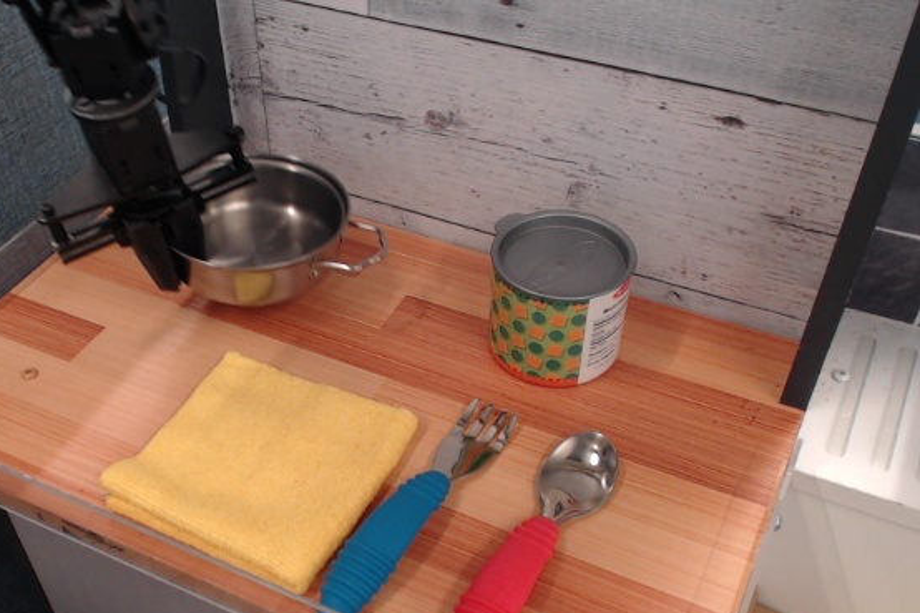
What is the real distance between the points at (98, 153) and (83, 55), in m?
0.062
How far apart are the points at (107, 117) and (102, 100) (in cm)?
1.0
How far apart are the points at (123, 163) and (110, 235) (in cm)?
4.2
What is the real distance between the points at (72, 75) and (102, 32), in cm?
2.5
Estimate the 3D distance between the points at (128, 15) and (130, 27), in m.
0.016
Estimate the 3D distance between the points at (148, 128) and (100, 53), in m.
0.042
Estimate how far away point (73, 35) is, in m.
0.402
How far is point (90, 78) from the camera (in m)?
0.418
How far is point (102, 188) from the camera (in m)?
0.464
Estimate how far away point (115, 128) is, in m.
0.435
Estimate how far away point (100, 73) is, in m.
0.416
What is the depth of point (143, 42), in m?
0.413
